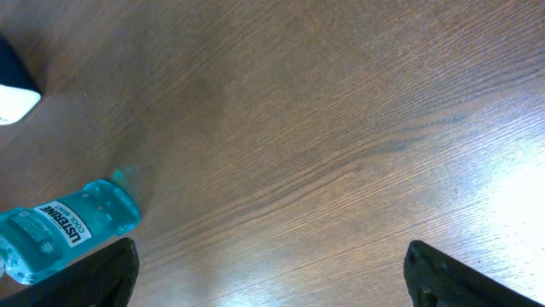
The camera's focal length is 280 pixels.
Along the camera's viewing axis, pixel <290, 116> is 11.0 in out.
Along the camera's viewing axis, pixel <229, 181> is 12.4 in out.
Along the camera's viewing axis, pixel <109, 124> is 13.8 in out.
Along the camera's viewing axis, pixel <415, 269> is 3.5 in out.
